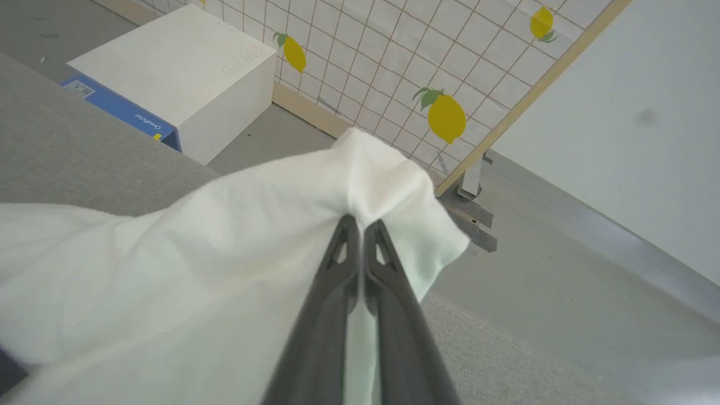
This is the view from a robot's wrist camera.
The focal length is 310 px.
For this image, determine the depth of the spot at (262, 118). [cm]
73.2 centimetres
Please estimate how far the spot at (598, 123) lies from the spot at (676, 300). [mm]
644 millimetres
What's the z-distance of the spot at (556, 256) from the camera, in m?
0.823 metres
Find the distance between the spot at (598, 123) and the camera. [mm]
679 millimetres
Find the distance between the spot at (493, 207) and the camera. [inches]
32.9 inches
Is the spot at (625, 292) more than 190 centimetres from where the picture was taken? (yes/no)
no
